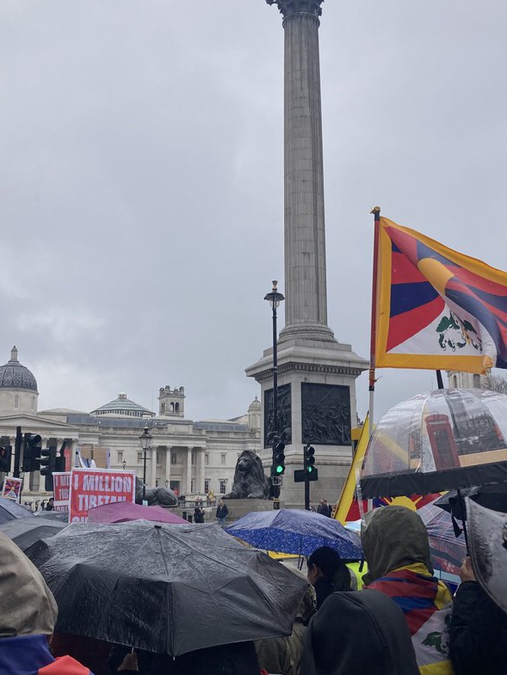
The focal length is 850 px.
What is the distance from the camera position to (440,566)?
6.30 meters

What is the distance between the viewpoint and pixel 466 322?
844 cm

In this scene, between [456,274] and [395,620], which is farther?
[456,274]

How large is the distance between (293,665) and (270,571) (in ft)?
3.15

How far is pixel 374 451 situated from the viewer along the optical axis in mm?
5777

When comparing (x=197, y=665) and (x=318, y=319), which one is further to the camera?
(x=318, y=319)

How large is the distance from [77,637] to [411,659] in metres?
2.72

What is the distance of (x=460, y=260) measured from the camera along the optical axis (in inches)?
351

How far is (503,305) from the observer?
28.0 feet

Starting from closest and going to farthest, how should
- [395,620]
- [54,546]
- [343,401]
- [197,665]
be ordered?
[395,620]
[197,665]
[54,546]
[343,401]

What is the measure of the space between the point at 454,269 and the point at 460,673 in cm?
574

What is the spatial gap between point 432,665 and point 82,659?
6.52 ft

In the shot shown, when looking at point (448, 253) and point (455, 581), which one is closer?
point (455, 581)

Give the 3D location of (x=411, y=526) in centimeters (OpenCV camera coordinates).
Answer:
(80, 96, 426)

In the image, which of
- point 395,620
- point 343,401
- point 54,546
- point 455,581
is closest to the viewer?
point 395,620

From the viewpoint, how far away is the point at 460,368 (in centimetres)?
814

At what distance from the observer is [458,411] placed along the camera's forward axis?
5587 millimetres

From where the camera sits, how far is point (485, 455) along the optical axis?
531cm

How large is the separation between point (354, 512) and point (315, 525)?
1286 millimetres

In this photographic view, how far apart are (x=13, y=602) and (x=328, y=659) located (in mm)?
1043

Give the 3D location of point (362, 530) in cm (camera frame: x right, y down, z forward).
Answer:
(59, 105, 458)

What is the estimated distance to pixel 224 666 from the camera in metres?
3.75

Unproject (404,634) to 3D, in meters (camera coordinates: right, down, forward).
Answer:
(0.45, 0.88, 2.50)
